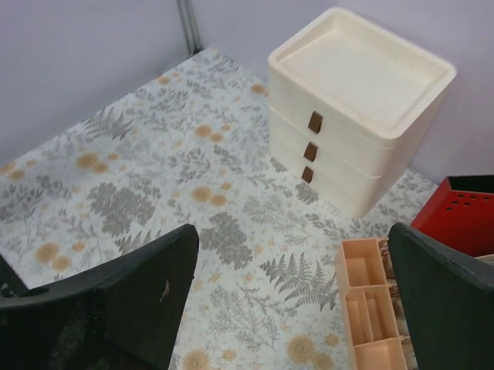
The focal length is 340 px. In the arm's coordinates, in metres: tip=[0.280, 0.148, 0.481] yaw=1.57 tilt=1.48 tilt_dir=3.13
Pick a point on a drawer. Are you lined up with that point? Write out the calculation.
Drawer: at (363, 157)
Going straight down, the gripper lands at: (282, 365)
Offset right in the picture ≈ 0.125 m
Offset up in the picture ≈ 0.285 m
Picture right, in the arm's axes = (cos(yaw), sin(yaw)) = (cos(1.57), sin(1.57)) = (0.001, 1.000)
Picture up, in the arm's axes = (-sin(yaw), cos(yaw)) = (-1.000, 0.001)
Move = offset right × picture right + offset up × picture up = 0.125 × (0.001, 1.000) + 0.285 × (-1.000, 0.001) = (-0.285, 0.125) m
Target = tip + move = (0.280, 0.148) + (-0.285, 0.125) = (-0.005, 0.273) m
Length of the move = √((-0.285)² + 0.125²) = 0.311 m
Lined up (within 0.02 m)? 0.311 ≥ 0.02, so no
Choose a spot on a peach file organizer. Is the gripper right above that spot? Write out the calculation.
Peach file organizer: at (379, 343)
Going straight down, the gripper lands at: (282, 365)
Offset right in the picture ≈ 0.148 m
Offset up in the picture ≈ 0.024 m
Picture right, in the arm's axes = (cos(yaw), sin(yaw)) = (cos(1.57), sin(1.57)) = (0.001, 1.000)
Picture up, in the arm's axes = (-sin(yaw), cos(yaw)) = (-1.000, 0.001)
Move = offset right × picture right + offset up × picture up = 0.148 × (0.001, 1.000) + 0.024 × (-1.000, 0.001) = (-0.024, 0.148) m
Target = tip + move = (0.280, 0.148) + (-0.024, 0.148) = (0.256, 0.296) m
Length of the move = √((-0.024)² + 0.148²) = 0.150 m
Lined up (within 0.02 m)? 0.150 ≥ 0.02, so no
